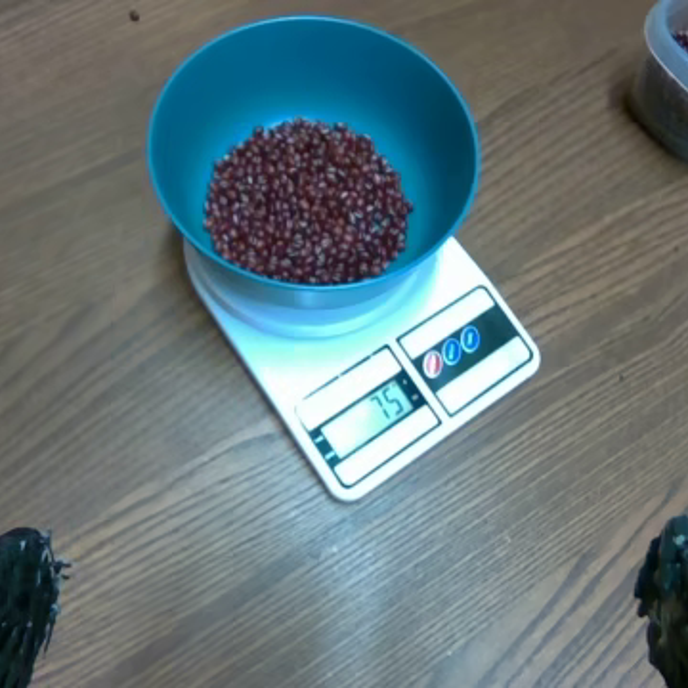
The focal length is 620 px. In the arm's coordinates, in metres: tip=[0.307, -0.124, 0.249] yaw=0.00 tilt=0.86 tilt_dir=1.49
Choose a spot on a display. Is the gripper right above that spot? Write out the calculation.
Display: pixel (383, 408)
Spot straight below the gripper: (312, 592)
Offset right in the image ≈ 0.036 m
Offset up in the image ≈ 0.098 m
Image right, in the arm's axes = (cos(yaw), sin(yaw)) = (cos(0.00), sin(0.00)) = (1.000, 0.000)
Image up, in the arm's axes = (-sin(yaw), cos(yaw)) = (0.000, 1.000)
Move = offset right · image right + offset up · image up = 0.036 · (1.000, 0.000) + 0.098 · (0.000, 1.000) = (0.036, 0.098) m
Target = tip + move = (0.307, -0.124) + (0.036, 0.098) = (0.343, -0.026) m
Length of the move = √(0.036² + 0.098²) = 0.104 m
Lined up (within 0.02 m)? 0.104 ≥ 0.02, so no
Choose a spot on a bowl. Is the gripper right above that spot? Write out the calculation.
Bowl: pixel (314, 67)
Spot straight below the gripper: (312, 592)
Offset right in the image ≈ -0.012 m
Offset up in the image ≈ 0.282 m
Image right, in the arm's axes = (cos(yaw), sin(yaw)) = (cos(0.00), sin(0.00)) = (1.000, 0.000)
Image up, in the arm's axes = (-sin(yaw), cos(yaw)) = (0.000, 1.000)
Move = offset right · image right + offset up · image up = -0.012 · (1.000, 0.000) + 0.282 · (0.000, 1.000) = (-0.012, 0.282) m
Target = tip + move = (0.307, -0.124) + (-0.012, 0.282) = (0.295, 0.158) m
Length of the move = √((-0.012)² + 0.282²) = 0.282 m
Lined up (within 0.02 m)? 0.282 ≥ 0.02, so no
